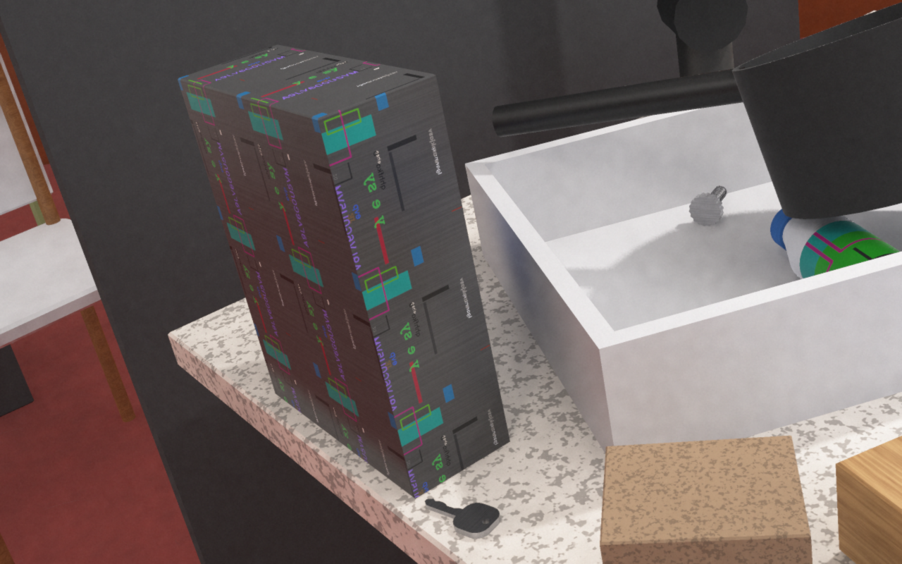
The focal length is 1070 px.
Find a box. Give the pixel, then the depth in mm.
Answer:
[354, 254], 500 mm

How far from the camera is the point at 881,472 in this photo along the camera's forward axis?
0.44 m

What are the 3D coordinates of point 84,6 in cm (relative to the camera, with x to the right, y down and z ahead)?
(-27.7, -20.8, 81.4)

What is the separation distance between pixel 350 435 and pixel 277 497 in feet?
1.51

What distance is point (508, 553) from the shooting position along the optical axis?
0.51 metres

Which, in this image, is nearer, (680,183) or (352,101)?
(352,101)

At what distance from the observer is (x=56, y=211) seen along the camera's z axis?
2072mm

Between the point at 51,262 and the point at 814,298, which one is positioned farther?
the point at 51,262

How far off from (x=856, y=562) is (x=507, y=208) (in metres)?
0.32

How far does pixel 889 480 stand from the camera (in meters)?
0.43

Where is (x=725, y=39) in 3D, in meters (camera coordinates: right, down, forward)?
(0.234, -0.206, 0.917)

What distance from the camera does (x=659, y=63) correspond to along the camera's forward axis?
3.873 ft

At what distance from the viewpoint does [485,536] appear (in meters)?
0.53

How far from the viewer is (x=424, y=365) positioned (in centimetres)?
54.2

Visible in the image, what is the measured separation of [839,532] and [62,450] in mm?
2017

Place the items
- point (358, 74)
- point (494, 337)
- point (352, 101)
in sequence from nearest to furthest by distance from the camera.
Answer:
point (352, 101)
point (358, 74)
point (494, 337)

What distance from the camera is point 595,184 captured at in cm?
79.9

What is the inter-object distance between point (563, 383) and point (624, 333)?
0.11 meters
